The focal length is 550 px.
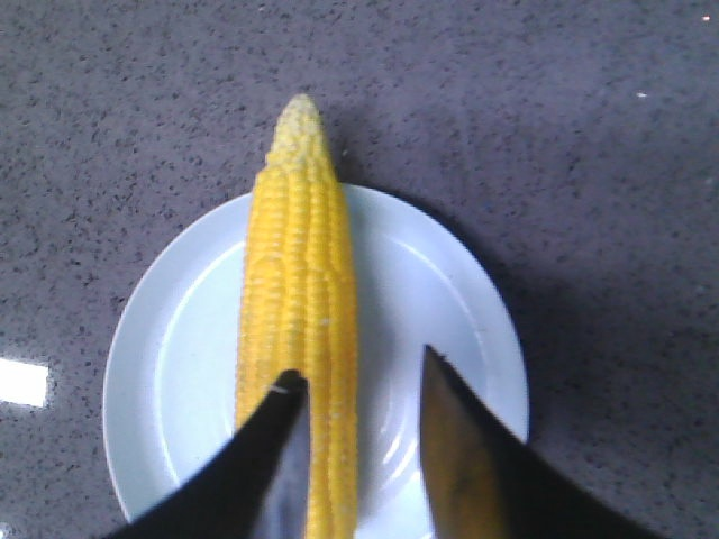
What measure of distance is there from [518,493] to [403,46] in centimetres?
23.1

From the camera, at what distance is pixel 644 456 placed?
216 mm

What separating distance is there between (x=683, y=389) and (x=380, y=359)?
0.391 ft

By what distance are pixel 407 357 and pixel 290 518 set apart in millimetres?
153

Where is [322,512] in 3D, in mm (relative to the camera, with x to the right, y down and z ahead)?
(-11, 88, 192)

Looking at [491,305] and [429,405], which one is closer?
[429,405]

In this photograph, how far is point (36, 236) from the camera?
0.969 feet

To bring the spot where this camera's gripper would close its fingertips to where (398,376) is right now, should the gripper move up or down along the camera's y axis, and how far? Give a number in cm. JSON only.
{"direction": "down", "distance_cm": 2.0}

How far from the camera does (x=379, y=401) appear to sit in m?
0.240

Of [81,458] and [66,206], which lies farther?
[66,206]

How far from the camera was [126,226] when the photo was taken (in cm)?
28.3

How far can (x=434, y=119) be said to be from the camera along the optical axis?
0.253 metres

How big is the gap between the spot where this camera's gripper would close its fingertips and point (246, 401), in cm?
9.9

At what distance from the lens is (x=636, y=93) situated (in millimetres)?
235

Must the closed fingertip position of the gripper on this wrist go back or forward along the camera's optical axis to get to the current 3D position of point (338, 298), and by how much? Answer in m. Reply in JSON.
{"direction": "forward", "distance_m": 0.087}

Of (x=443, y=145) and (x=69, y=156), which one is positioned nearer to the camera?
(x=443, y=145)

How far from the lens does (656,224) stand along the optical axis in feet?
0.741

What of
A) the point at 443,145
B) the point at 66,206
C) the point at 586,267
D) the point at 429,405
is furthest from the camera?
the point at 66,206

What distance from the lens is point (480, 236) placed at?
241mm

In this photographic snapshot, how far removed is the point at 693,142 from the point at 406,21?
0.135 metres

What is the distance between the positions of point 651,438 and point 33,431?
284 millimetres

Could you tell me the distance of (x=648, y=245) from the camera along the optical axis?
8.88 inches

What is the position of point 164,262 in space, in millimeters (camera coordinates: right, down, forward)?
(-87, 3, 252)

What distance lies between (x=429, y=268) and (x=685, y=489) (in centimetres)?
12.8

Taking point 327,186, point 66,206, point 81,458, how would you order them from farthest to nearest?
point 66,206, point 81,458, point 327,186

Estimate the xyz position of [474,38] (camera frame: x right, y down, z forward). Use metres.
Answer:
(0.054, -0.099, 0.254)

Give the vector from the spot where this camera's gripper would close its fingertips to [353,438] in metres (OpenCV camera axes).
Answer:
(-0.004, 0.036, 0.090)
